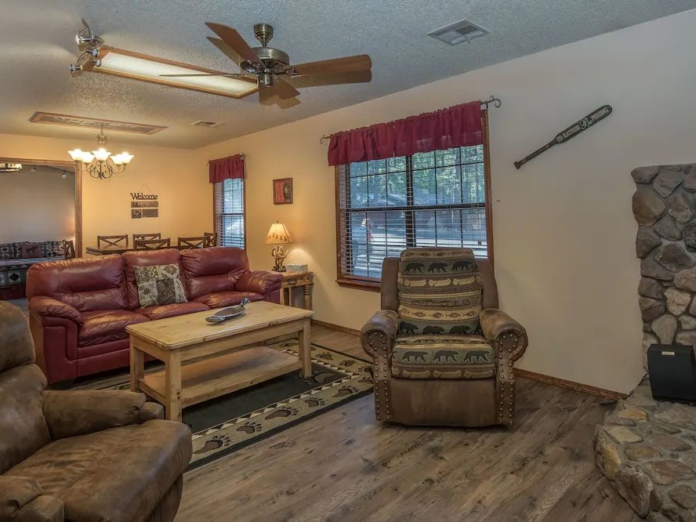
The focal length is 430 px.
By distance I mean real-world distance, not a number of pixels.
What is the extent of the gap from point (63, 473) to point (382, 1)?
8.93ft

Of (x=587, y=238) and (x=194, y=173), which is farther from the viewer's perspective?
(x=194, y=173)

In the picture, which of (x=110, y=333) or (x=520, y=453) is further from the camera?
(x=110, y=333)

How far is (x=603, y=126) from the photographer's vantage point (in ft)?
9.92

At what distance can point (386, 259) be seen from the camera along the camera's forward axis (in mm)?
3491

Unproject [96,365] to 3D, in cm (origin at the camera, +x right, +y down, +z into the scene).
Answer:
(-210, 87, 358)

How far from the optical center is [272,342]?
4532 millimetres

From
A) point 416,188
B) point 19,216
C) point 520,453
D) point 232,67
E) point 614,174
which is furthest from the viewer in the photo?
point 19,216

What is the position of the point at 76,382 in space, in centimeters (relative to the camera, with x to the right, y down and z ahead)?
(-228, 102, 361)

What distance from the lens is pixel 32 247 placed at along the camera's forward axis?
845 cm

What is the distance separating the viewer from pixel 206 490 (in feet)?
6.91

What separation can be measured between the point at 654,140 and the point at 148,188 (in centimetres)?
660

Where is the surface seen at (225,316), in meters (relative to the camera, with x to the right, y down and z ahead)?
(-0.91, 0.41, 3.19)

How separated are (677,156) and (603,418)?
1729mm

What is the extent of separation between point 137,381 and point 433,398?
6.86ft

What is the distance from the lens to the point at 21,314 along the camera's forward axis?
72.8 inches

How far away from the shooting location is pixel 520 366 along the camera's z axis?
355 centimetres

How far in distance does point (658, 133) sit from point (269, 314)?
299 cm

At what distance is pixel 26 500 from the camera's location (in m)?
1.16

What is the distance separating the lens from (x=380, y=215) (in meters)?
4.60

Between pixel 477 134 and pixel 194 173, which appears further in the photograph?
pixel 194 173

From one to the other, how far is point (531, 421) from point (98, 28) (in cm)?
371

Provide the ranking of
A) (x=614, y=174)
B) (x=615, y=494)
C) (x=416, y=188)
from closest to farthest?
(x=615, y=494)
(x=614, y=174)
(x=416, y=188)
